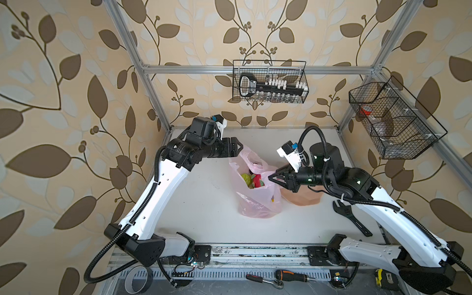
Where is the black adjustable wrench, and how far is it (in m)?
(341, 210), 0.868 m
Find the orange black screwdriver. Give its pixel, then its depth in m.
(281, 274), 0.687 m
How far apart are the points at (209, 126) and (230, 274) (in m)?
0.604
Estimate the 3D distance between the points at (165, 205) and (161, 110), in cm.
88.9
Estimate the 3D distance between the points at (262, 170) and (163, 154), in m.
0.362
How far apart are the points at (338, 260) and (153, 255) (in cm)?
62.2
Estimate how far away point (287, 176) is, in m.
0.553
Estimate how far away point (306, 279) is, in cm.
68.6
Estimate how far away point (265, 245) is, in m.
0.781
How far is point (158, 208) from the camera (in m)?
0.404
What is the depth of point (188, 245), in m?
0.647
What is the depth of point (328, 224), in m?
0.891
